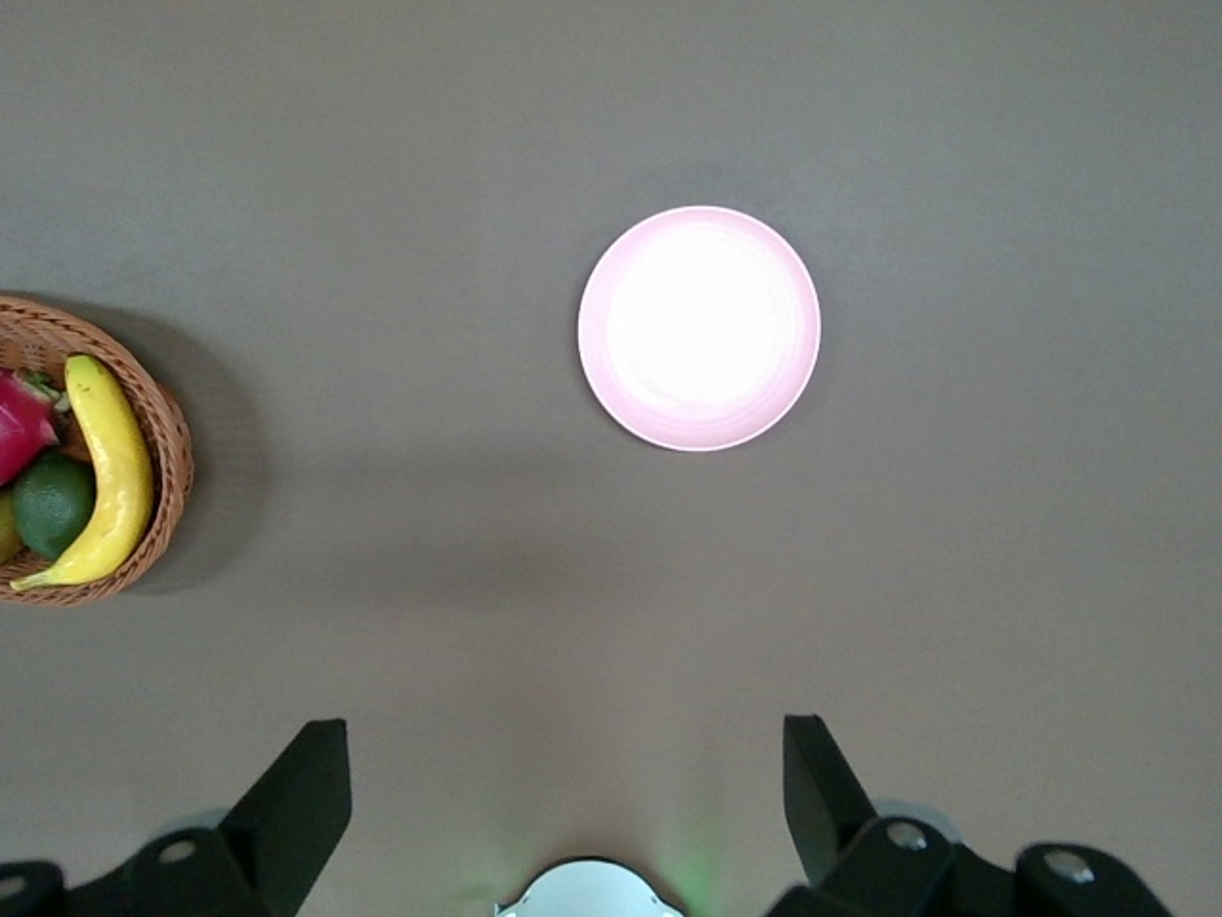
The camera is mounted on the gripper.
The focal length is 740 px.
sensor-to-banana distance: 0.574 m
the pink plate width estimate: 0.200 m
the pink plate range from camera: 0.615 m
